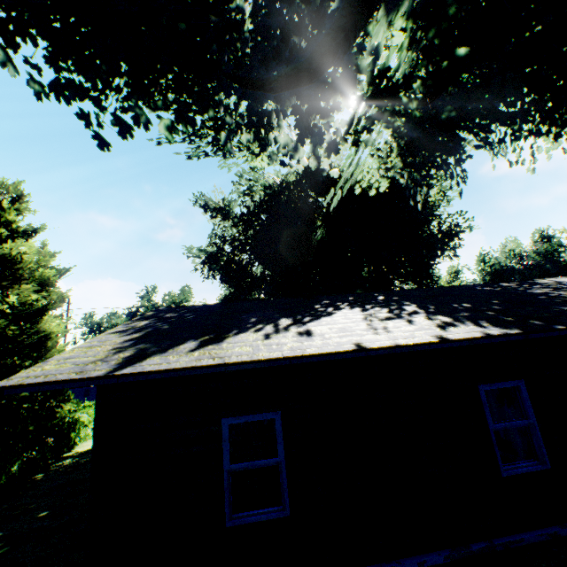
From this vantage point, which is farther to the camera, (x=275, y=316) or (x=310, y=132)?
(x=275, y=316)

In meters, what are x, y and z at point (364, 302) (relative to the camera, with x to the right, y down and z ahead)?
(2.51, 0.59, 8.79)

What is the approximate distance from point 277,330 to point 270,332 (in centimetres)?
18

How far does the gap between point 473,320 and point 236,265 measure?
23614 millimetres

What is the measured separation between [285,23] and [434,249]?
1907cm

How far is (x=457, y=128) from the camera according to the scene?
9.27 m

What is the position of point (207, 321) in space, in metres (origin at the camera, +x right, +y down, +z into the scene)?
(-1.92, 0.96, 7.20)

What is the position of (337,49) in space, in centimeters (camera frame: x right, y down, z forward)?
(67, -290, 350)

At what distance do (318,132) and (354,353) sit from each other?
3350 mm

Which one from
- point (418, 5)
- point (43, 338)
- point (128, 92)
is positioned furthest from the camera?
point (43, 338)

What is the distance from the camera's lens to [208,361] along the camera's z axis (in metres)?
4.03

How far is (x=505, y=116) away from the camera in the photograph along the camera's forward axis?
6582 mm

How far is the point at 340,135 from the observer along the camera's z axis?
5.11 m

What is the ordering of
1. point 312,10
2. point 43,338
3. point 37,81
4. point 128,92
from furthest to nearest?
point 43,338
point 128,92
point 37,81
point 312,10

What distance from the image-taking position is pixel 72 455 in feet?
48.2

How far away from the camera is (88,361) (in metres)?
4.41

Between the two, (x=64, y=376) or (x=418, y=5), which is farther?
(x=418, y=5)

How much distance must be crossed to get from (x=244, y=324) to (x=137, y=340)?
219 centimetres

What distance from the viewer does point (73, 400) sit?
1733cm

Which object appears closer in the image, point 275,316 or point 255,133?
point 255,133

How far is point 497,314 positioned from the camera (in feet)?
19.5

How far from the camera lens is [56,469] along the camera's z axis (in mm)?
12609

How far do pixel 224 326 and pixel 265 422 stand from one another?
383 inches
